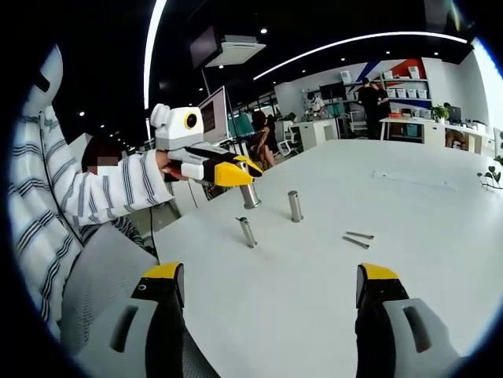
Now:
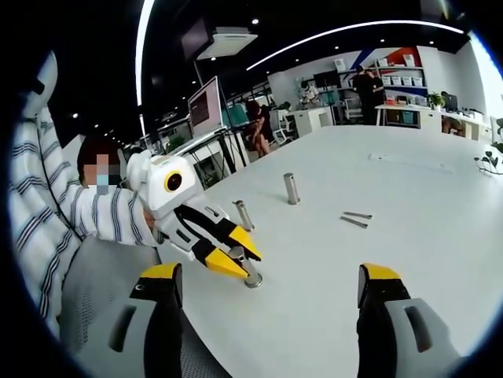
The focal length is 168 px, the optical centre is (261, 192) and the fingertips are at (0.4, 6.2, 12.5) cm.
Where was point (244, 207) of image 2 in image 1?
[248, 224]
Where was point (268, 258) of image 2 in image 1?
[270, 274]
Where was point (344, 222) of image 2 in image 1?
[346, 242]
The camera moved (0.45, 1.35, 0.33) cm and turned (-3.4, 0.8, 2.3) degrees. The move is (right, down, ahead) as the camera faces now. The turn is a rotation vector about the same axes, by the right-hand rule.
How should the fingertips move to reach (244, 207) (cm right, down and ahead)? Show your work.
In image 1: (248, 224)
Lens distortion: small
Without the rotation = (248, 224) rotated by (3.4, -0.8, -2.3) degrees = (247, 214)
Shift in y = 214 - 207 = 7 px, too small to triangulate
Depth ≈ 28.5 cm
Right of the camera = (x - centre x) * depth / focal length = (244 - 261) * 28.5 / 168 = -2.9 cm
Down from the camera = (y - centre y) * depth / focal length = (207 - 192) * 28.5 / 168 = 2.5 cm
Offset = (right, down, depth) - fingertips = (-2.9, 2.5, 28.5) - (0.4, 6.2, 12.5) = (-3.3, -3.7, 16.0) cm
Between the fingers? no
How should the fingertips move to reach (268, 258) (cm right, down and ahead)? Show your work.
In image 1: (270, 274)
Lens distortion: small
Without the rotation = (270, 274) rotated by (3.4, -0.8, -2.3) degrees = (270, 262)
Shift in y = 262 - 258 = 4 px, too small to triangulate
Depth ≈ 23.8 cm
Right of the camera ≈ 1.0 cm
Down from the camera ≈ 9.9 cm
Offset = (right, down, depth) - fingertips = (1.0, 9.9, 23.8) - (0.4, 6.2, 12.5) = (0.6, 3.7, 11.3) cm
Between the fingers? no
